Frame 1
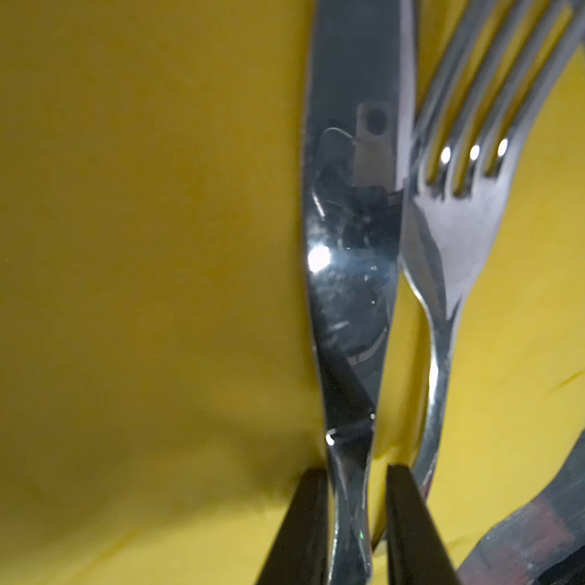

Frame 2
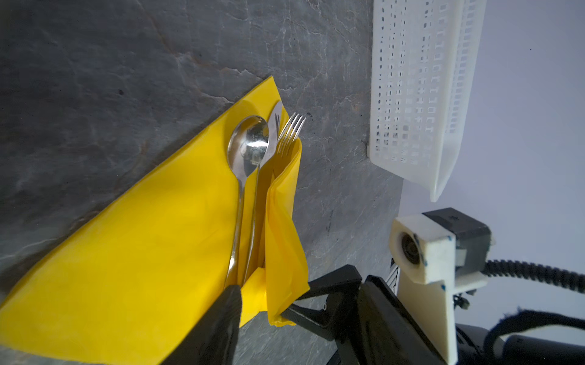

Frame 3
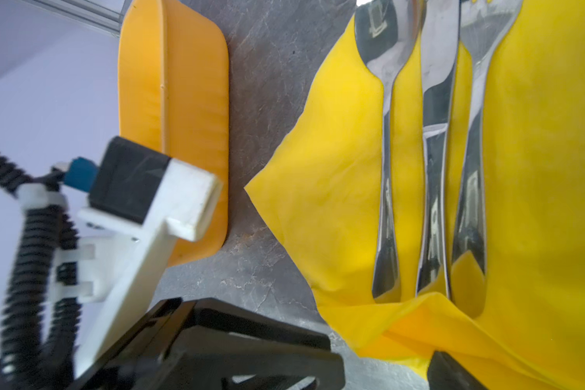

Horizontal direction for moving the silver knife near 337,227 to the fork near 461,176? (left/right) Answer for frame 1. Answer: right
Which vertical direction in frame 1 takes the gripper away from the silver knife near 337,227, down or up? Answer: down
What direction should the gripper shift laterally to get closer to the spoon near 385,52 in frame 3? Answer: right
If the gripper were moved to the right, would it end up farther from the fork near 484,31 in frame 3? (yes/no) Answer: no
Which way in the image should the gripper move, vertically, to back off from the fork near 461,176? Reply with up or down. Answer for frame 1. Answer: down
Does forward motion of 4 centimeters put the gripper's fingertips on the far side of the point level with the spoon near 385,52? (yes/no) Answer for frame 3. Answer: no
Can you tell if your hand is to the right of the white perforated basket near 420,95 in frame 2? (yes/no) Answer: no
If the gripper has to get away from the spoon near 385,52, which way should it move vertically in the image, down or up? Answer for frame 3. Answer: down
